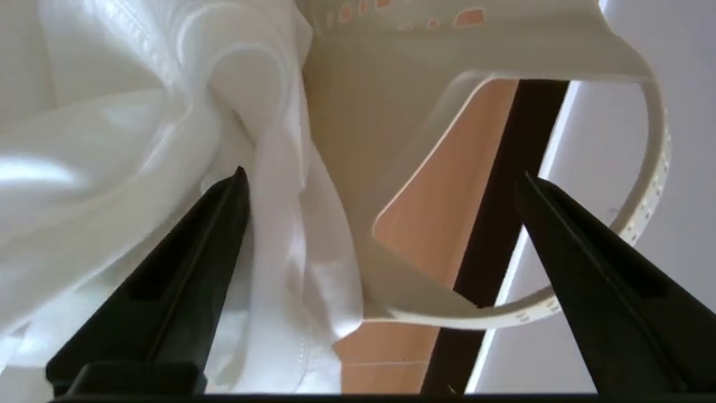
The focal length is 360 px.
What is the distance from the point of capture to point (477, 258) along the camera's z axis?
0.58m

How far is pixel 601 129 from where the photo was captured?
1.544ft

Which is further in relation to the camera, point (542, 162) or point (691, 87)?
point (542, 162)

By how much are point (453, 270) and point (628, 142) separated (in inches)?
11.69

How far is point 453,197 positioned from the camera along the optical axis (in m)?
0.56

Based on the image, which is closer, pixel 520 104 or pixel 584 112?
pixel 584 112

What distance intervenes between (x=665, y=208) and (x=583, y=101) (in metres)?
0.19

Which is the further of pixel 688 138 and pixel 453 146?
pixel 453 146

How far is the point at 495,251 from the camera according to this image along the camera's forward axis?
557mm

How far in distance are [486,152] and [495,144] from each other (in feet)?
0.07

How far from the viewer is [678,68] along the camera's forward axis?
1.347 feet

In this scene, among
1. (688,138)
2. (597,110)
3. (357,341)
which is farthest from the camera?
(357,341)

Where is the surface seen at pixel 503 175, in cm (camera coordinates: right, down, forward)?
(23.4, -4.4, 57.6)

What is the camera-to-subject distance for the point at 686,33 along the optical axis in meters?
0.41

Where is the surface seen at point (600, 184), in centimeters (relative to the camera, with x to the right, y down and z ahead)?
(30.6, -2.4, 45.4)

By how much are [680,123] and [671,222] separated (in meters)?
0.11

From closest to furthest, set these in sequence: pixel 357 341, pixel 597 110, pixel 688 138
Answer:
pixel 688 138 → pixel 597 110 → pixel 357 341

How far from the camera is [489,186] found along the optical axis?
0.59 m

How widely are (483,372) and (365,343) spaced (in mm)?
180

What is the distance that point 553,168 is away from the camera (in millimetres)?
518

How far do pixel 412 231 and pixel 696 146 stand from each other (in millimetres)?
340

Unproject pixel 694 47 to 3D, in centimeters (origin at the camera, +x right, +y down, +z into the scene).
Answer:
(37.7, -17.3, 40.4)

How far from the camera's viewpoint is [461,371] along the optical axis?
561mm
